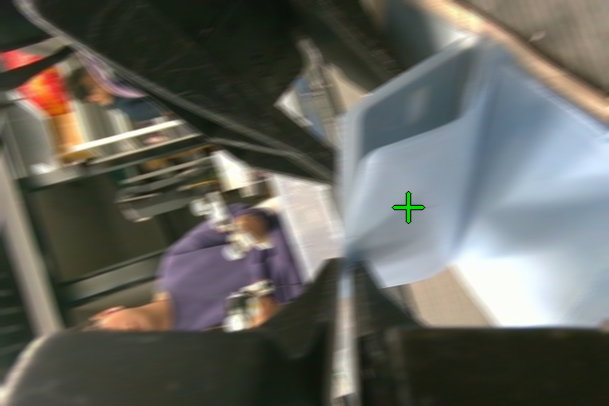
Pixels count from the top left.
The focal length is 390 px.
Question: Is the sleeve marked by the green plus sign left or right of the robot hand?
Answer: right

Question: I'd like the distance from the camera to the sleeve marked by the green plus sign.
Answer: 5.0 in

